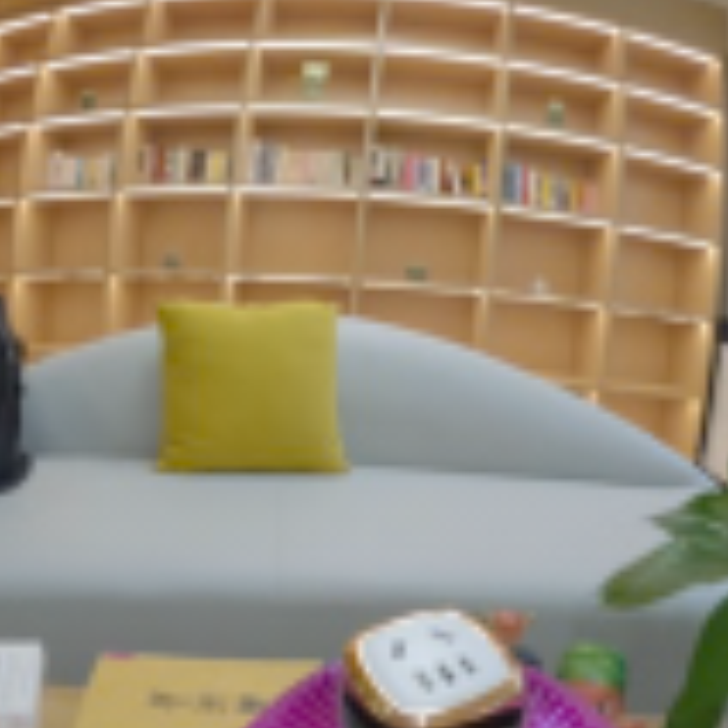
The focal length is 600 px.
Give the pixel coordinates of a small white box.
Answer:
[429, 676]

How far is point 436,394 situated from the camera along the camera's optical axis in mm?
1347

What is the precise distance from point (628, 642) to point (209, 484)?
78.5 cm

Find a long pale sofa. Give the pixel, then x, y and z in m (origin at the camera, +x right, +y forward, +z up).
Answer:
(250, 539), at (-0.177, 0.881, -0.262)

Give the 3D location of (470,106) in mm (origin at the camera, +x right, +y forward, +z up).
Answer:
(469, 2635, 1232)

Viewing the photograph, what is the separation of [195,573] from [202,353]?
0.552 meters

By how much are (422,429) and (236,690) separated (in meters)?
0.942

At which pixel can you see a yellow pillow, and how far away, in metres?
(250, 388), 1.217 metres

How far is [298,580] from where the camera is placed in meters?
0.780

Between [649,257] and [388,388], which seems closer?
[388,388]

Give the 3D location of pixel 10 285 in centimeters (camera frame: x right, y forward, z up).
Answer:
(-172.4, 252.9, 42.5)

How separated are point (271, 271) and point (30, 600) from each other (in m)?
2.123

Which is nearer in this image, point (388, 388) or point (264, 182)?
point (388, 388)

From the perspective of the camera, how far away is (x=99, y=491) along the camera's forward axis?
1025mm

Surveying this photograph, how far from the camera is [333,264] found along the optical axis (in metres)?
2.692

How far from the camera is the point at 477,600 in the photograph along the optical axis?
761 millimetres

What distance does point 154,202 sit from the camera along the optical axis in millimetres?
2663

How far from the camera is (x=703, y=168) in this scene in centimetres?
250.2

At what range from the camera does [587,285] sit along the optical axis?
2712 millimetres

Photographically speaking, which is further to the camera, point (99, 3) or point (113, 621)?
point (99, 3)

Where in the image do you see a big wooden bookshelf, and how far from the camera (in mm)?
(339, 161), 2624 mm
